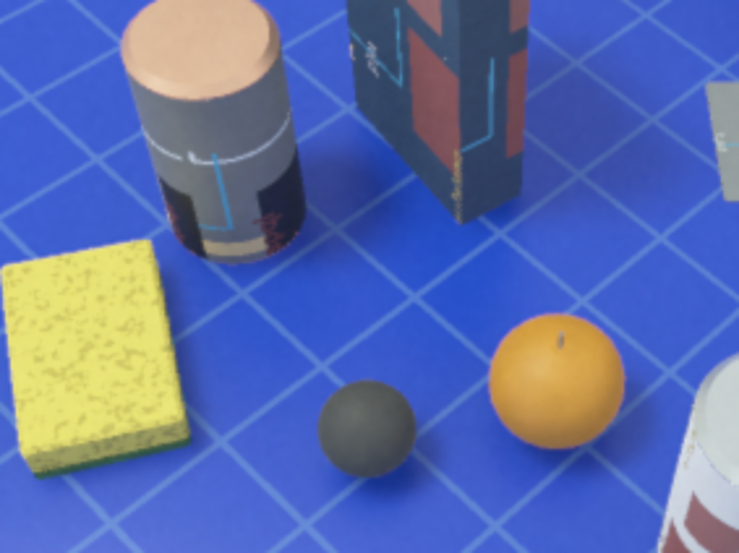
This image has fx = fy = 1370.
Give the depth of the ball @ (366, 429) relative to the camera. [centimetres]
Answer: 58.6
So how far away from us is the spot at pixel (215, 183) in this picture, in centimetres?
Answer: 63.9
Say which is more distant from the camera: the spot at pixel (56, 97) or the spot at pixel (455, 103).
Answer: spot at pixel (56, 97)
Find the distance between the ball @ (366, 429) and the spot at pixel (455, 103). [centimetres]
Answer: 15.6
How far does the spot at pixel (77, 546) lie from the point of view of this shot, in centimetres?
Answer: 60.7
What's the range from the camera to the spot at pixel (97, 259), in centimetres?
Answer: 66.6
Can you tell how far the spot at pixel (680, 413) is from the camera, in centimetres?
Answer: 62.5
the camera and the spot at pixel (293, 543) less than 30cm apart?
Answer: no
